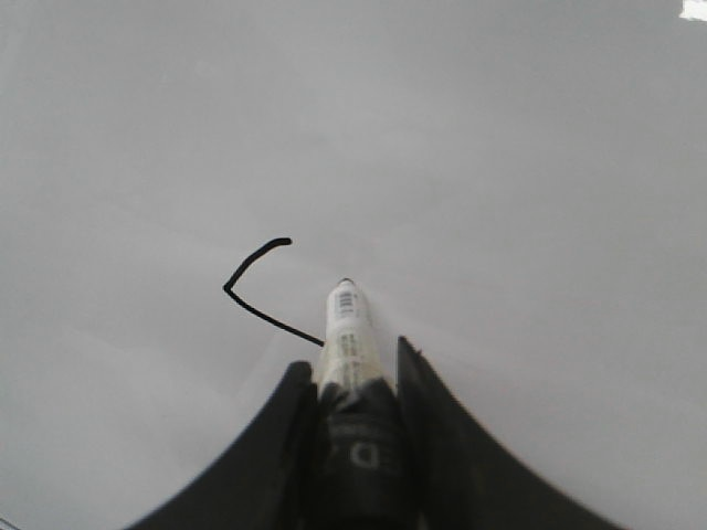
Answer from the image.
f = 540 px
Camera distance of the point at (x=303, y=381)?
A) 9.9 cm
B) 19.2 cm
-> A) 9.9 cm
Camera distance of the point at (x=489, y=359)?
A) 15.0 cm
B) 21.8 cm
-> B) 21.8 cm
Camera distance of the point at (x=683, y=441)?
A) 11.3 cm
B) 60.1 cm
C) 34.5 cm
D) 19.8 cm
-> D) 19.8 cm
